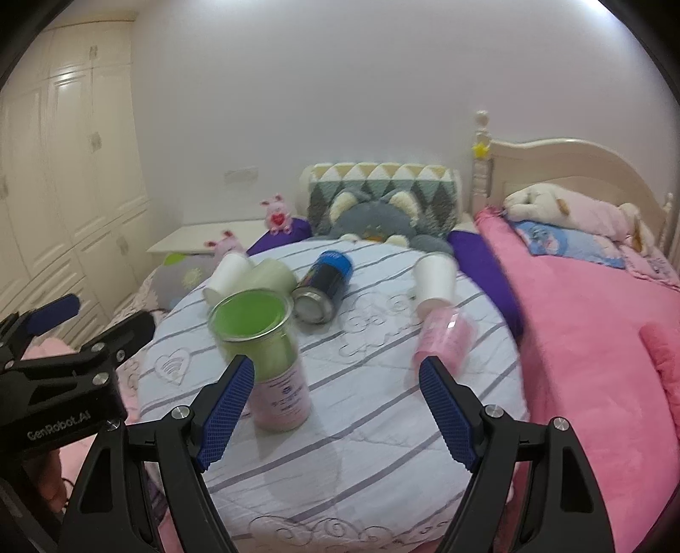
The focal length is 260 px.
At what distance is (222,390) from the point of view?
84 millimetres

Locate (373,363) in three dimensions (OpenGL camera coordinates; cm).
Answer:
(4.4, -8.4, -29.6)

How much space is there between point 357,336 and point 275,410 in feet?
0.516

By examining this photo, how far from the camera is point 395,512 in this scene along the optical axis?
0.505ft

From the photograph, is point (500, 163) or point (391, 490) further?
point (500, 163)

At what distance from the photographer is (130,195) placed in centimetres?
139.4

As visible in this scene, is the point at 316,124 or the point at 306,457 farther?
the point at 316,124

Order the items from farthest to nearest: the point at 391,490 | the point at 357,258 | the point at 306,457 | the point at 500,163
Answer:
the point at 500,163, the point at 357,258, the point at 306,457, the point at 391,490

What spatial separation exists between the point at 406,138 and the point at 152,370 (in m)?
1.246

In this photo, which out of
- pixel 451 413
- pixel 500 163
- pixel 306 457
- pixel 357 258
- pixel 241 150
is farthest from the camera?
pixel 241 150

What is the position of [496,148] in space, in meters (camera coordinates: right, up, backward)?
(0.723, 0.644, -0.887)

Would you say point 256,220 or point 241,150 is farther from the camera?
point 256,220

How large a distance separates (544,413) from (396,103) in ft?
4.104

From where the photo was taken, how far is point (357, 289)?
42.4cm

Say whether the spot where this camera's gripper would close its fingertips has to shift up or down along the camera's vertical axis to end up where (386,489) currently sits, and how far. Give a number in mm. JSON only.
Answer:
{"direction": "down", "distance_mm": 131}

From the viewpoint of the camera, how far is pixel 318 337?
342mm

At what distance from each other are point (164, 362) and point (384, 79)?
128.5 centimetres

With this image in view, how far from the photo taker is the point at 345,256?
1.330 ft

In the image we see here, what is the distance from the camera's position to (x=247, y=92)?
1.031 metres

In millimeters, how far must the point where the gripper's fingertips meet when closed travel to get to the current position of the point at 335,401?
152

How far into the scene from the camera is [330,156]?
1.179 meters

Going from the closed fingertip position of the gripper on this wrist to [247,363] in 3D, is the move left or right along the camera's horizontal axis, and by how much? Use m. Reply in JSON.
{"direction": "left", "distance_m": 0.040}

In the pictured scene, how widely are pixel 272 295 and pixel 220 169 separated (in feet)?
4.927

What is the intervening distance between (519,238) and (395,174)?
597 mm

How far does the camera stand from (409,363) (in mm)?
290

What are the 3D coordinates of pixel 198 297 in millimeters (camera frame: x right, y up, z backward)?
(-250, -10, -434)

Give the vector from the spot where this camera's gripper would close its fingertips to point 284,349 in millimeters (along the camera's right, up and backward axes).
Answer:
(-39, -7, -60)
